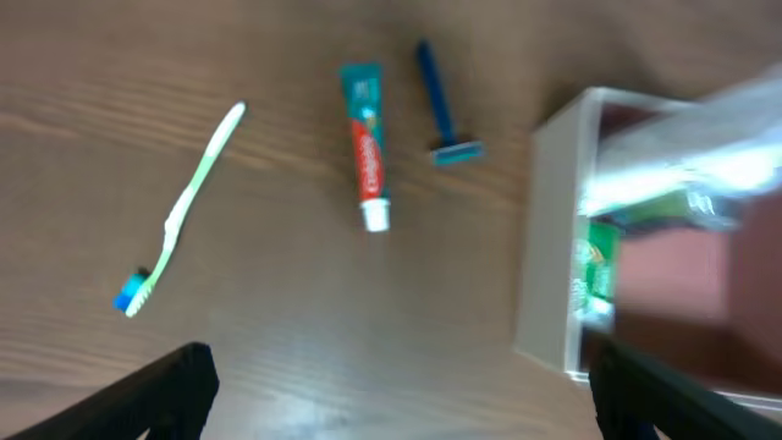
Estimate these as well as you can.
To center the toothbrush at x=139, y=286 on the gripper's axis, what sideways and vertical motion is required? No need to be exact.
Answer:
In the gripper's own frame, pointing the fingers straight at the toothbrush at x=139, y=286 calls for a shift of 20cm to the left and 11cm down.
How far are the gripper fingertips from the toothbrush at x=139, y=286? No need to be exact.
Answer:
Measured at the fingertips, my distance to the toothbrush at x=139, y=286 is 29cm.
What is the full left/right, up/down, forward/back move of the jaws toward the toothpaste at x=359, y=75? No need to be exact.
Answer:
Relative to the jaws and in their own frame, the toothpaste at x=359, y=75 is 3cm to the left, 3cm up and 29cm forward.
